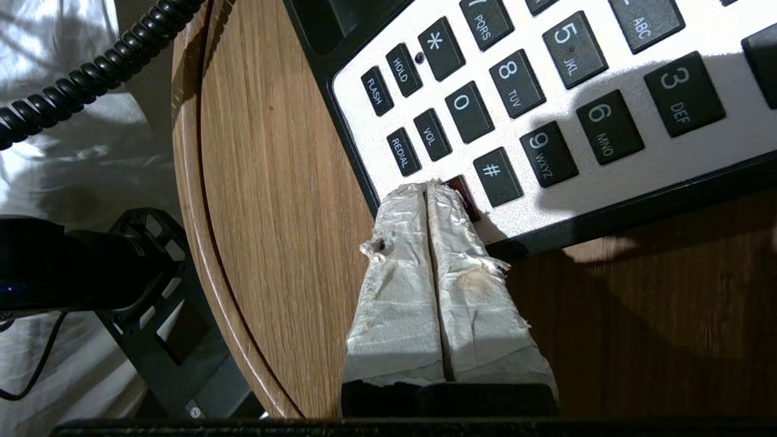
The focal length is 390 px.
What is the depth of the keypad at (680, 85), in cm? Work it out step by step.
Real span ~ 1.5 cm
Edge pixels: (670, 62), (699, 127)
Span in pixels = sqrt((699 - 670)**2 + (127 - 62)**2) = 71 px
Distance from the camera = focal length * real span / span in pixels = 390 * 1.5 / 71 = 8.2 cm
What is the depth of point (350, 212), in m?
0.183
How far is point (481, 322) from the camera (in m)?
0.077
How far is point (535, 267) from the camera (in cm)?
14.8
